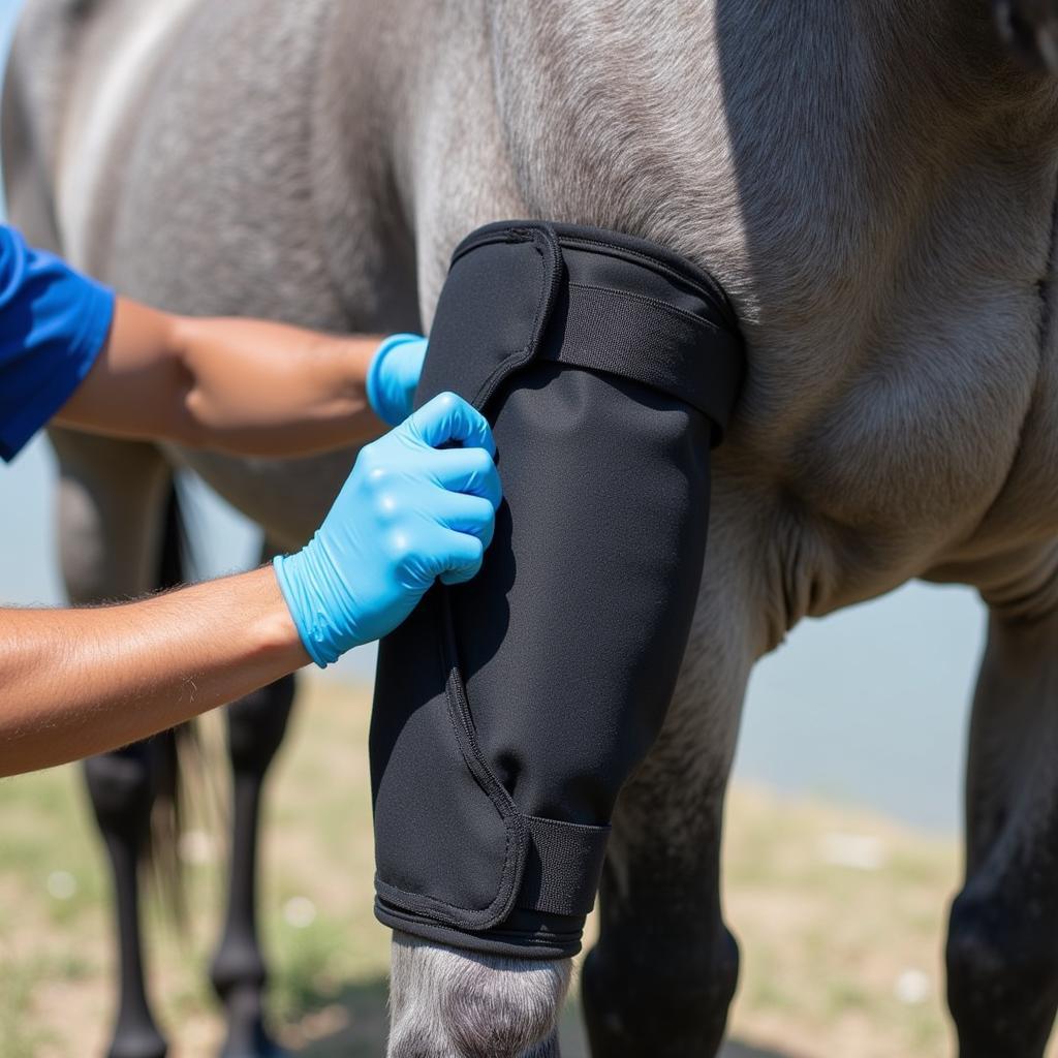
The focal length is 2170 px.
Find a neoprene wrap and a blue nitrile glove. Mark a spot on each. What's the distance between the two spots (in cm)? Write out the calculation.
Neoprene wrap: at (550, 581), depth ~ 104.6 cm
Blue nitrile glove: at (395, 529), depth ~ 107.2 cm
Offset across the image ~ 8.1 cm
Depth offset = 107.2 - 104.6 = 2.6 cm
Distance = sqrt(offset across the image**2 + depth offset**2) = sqrt(8.1**2 + 2.6**2) = 8.5 cm
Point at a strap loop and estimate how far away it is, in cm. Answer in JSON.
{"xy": [562, 867], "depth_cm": 104.8}
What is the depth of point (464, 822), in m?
1.039
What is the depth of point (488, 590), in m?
1.061
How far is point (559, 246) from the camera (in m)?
1.077
